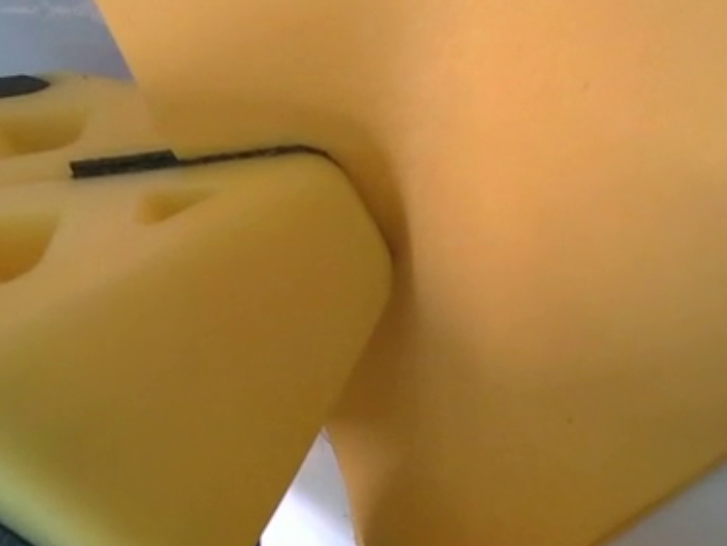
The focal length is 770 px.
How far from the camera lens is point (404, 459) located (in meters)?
0.082

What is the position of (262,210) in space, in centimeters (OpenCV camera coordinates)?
(-0.8, -0.5, 6.1)

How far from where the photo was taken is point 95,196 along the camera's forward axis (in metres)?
0.062

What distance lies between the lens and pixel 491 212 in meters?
0.064

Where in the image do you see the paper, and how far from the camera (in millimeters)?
(607, 208), 57 millimeters

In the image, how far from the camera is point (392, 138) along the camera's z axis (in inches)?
2.58

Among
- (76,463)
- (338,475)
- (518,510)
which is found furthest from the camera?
(338,475)

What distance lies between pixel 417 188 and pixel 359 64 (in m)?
0.012

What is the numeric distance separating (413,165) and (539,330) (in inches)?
0.69

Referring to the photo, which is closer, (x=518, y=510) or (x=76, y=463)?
(x=76, y=463)

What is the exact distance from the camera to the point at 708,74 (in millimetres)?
50

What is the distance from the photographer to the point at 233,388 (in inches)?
2.38

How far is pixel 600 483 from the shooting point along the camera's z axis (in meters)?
0.064

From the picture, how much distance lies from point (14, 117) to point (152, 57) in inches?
0.89

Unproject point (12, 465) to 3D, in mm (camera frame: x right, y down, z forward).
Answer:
(-23, 13, 49)

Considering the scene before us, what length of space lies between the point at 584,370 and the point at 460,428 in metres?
0.016

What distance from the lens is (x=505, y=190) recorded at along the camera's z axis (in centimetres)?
6.3

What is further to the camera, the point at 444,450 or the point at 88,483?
the point at 444,450
